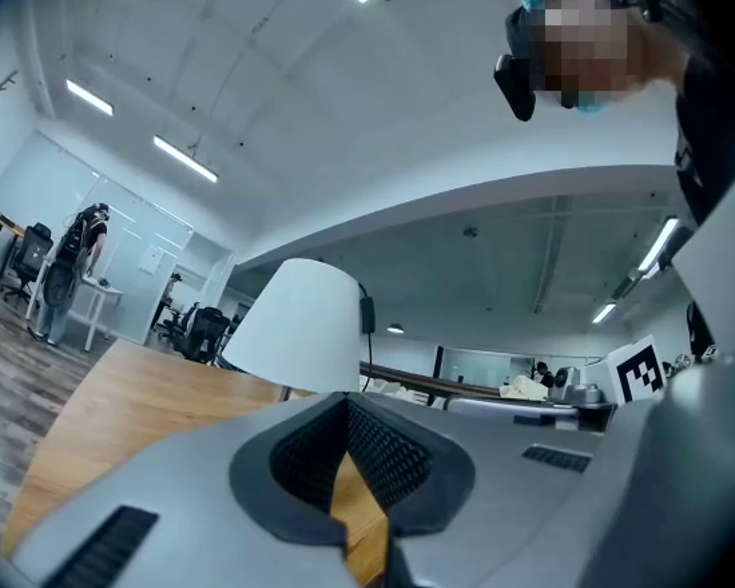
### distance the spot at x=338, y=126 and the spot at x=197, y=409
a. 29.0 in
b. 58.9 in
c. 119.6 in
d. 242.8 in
c.

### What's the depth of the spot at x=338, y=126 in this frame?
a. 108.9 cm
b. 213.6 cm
b.

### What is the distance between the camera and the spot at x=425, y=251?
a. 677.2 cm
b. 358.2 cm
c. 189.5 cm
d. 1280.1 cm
b.

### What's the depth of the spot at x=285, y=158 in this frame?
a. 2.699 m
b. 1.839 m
a.

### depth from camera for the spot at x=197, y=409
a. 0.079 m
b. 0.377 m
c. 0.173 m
b.

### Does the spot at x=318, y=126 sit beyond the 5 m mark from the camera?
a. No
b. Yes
a.

